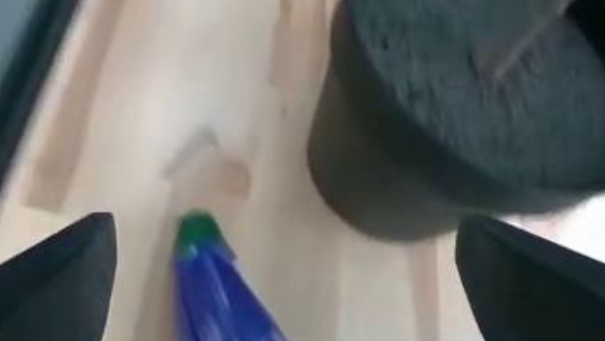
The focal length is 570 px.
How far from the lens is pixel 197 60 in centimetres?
27.1

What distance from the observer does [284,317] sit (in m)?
0.23

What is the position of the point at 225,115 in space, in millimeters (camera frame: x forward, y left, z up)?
(262, 37, 26)

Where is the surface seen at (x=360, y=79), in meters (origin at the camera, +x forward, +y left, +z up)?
(0.180, -0.018, 0.029)

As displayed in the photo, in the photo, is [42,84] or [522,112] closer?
[522,112]

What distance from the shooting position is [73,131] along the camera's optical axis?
0.23 meters

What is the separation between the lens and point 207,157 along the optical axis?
250 millimetres

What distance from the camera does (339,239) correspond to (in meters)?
0.25

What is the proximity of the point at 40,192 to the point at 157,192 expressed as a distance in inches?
1.83

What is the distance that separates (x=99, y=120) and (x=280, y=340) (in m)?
0.12

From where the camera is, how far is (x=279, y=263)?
23.9 cm

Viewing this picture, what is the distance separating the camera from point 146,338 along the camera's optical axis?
0.21m

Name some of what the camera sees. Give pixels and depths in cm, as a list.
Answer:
- dark plant pot [487, 110]: 19.2 cm
- purple toy eggplant [226, 326]: 19.3 cm

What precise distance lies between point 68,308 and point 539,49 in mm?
194

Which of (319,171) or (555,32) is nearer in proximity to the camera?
(555,32)

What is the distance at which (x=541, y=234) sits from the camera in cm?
29.0

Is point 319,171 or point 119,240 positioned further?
point 319,171

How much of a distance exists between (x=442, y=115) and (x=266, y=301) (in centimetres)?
10.2
